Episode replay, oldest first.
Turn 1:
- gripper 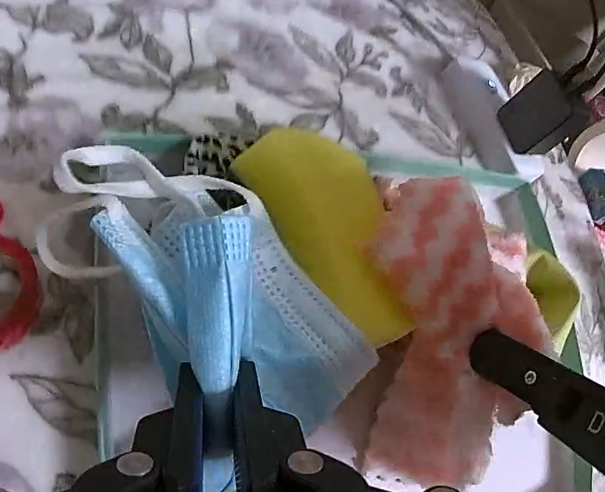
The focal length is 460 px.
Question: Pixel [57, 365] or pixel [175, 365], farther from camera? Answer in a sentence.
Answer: Pixel [57, 365] is further away.

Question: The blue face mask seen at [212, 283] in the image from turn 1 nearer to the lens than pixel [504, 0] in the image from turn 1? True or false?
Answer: True.

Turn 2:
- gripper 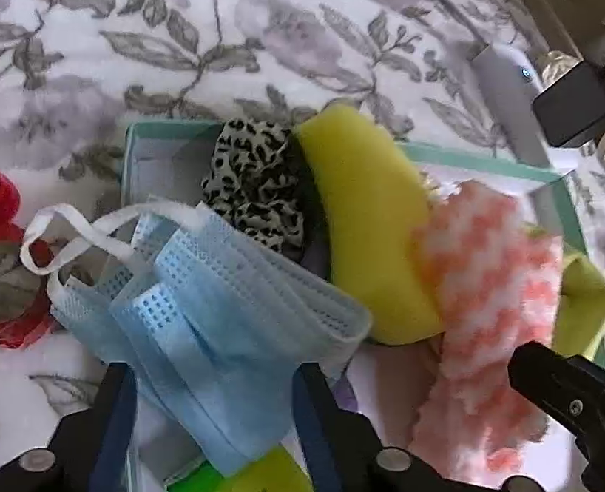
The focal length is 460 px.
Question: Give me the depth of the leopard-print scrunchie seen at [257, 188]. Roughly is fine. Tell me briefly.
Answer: 196 mm from the camera.

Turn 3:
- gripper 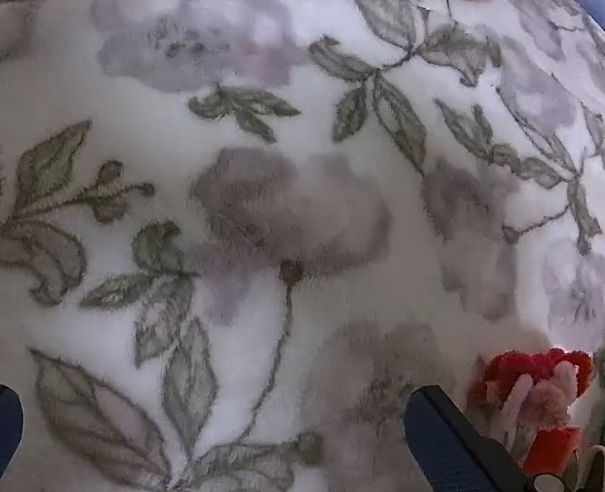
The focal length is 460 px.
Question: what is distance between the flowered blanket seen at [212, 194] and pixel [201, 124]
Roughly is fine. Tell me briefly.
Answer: Looks like 25 mm.

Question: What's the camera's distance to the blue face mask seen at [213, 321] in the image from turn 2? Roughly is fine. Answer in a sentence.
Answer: Its depth is about 132 mm.

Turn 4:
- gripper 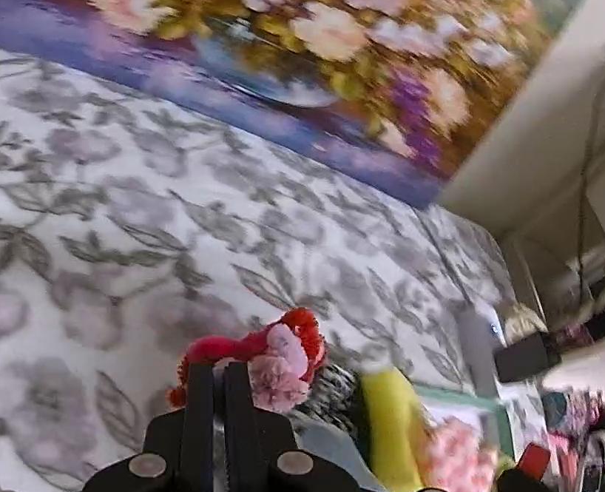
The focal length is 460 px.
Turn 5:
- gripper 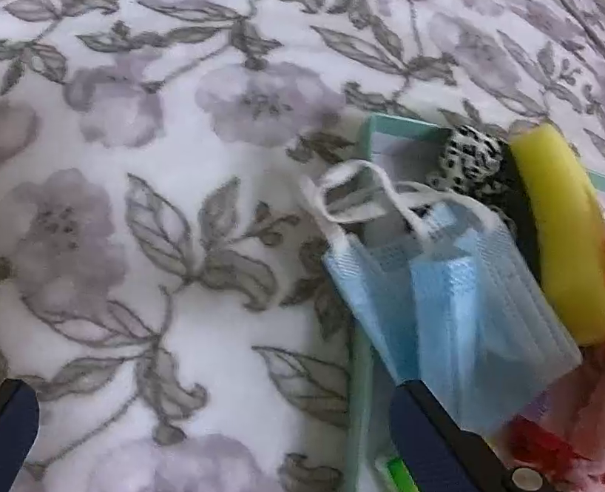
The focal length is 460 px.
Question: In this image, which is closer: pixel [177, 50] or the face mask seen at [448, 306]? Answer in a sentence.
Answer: The face mask seen at [448, 306] sits closer.

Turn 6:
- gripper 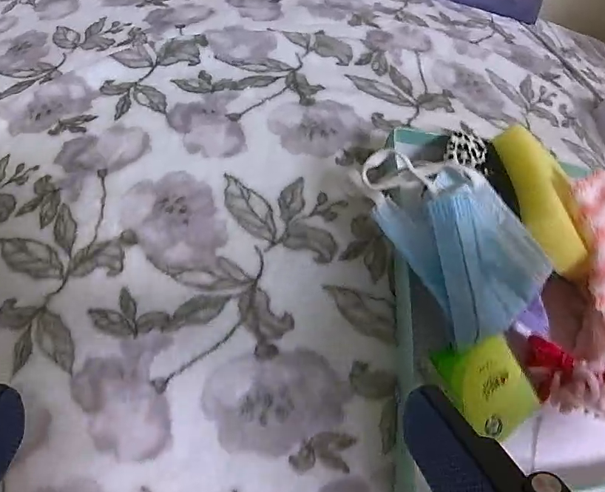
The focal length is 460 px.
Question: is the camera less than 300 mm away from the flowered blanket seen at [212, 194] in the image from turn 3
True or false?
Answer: True.

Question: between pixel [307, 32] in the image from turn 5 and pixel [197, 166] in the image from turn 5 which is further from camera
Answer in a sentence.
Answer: Pixel [307, 32] in the image from turn 5 is more distant.

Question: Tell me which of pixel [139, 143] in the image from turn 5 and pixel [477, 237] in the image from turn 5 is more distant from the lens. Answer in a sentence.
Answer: That would be pixel [139, 143] in the image from turn 5.

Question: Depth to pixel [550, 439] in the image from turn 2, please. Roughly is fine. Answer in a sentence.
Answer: It's roughly 250 mm from the lens.

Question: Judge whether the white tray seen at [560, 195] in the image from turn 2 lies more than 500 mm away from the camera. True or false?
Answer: False.

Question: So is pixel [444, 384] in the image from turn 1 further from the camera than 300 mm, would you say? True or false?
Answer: False.

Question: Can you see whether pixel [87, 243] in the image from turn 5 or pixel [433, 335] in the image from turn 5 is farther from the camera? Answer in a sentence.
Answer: That would be pixel [87, 243] in the image from turn 5.

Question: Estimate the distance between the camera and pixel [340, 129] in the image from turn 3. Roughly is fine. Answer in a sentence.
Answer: That's 167 mm.

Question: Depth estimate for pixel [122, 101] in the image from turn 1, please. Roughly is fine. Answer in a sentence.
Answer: That's 240 mm.

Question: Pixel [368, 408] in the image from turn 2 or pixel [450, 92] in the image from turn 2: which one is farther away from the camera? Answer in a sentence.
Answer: Pixel [450, 92] in the image from turn 2 lies farther out.

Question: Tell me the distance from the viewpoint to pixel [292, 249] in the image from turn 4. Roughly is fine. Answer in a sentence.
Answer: The camera is 422 mm from pixel [292, 249] in the image from turn 4.

